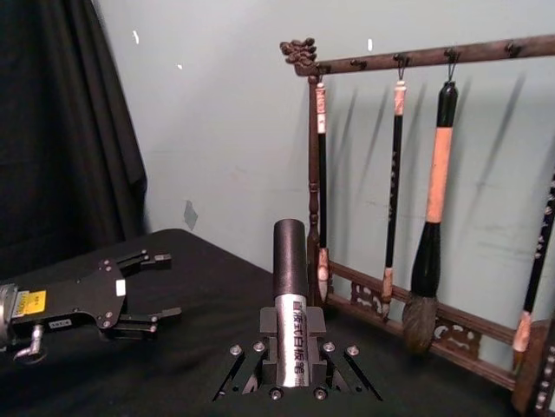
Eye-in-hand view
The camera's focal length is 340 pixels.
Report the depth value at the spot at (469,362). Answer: 0.323 m
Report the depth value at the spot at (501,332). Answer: 0.294 m
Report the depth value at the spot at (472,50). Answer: 0.248 m
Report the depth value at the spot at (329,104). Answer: 0.435 m
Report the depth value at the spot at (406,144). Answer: 0.374 m
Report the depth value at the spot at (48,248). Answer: 0.854 m
